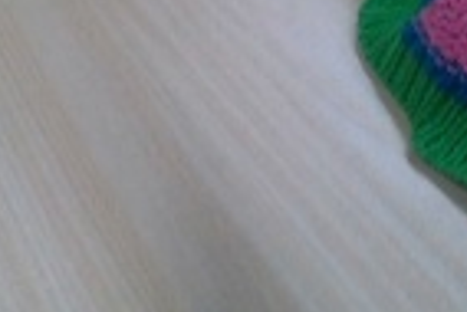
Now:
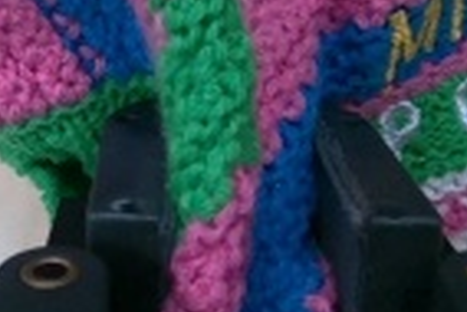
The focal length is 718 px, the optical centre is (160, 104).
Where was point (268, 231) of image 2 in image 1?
out of view
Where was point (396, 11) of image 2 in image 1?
out of view
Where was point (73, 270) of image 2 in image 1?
on the gripper
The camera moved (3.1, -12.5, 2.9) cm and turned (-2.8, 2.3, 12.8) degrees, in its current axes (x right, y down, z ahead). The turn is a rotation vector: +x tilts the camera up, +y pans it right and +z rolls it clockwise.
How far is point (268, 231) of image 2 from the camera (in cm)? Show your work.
Same point in image 1: out of view, so can't triangulate
Depth by eye ≈ 8.2 cm
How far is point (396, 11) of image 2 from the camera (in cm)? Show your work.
Same point in image 1: out of view, so can't triangulate
Depth by eye ≈ 9.3 cm
